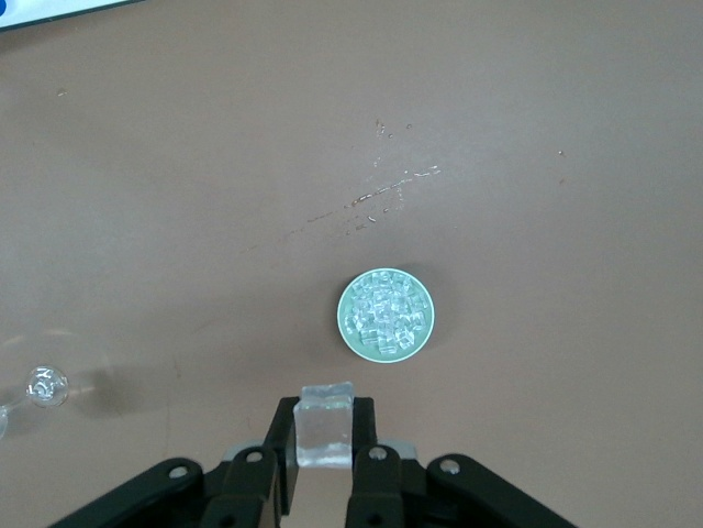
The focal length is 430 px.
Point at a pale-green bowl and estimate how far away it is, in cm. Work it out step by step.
Position in the image: (344, 321)
Edges: (337, 316), (434, 316)
Size in the image = 434 - 337 = 97 px
Actual size ≈ 13.5 cm
Distance = focal length * actual size / size in the image = 430 * 13.5 / 97 = 59.8 cm
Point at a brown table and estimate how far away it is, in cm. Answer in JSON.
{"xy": [374, 199], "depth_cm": 62.4}
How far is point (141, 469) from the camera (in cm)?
69.2
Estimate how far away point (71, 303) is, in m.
0.66
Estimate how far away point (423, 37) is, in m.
0.59
